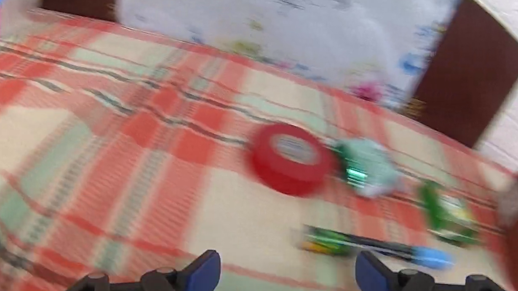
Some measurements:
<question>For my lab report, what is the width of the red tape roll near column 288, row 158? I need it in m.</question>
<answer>0.065 m</answer>
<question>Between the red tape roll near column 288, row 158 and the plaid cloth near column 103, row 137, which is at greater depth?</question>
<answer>the red tape roll</answer>
